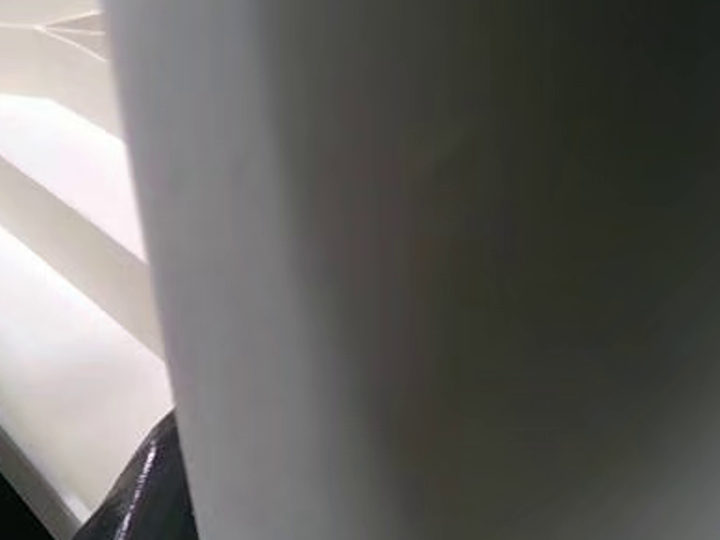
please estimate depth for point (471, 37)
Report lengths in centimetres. Around 4.5 cm.
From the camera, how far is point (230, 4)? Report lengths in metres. Its depth is about 0.046 m.
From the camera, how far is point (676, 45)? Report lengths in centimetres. It's 4.4 cm away.
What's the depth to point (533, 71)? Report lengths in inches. 1.8 in.
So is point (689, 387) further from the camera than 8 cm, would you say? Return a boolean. false
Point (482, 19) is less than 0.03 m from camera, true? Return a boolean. false
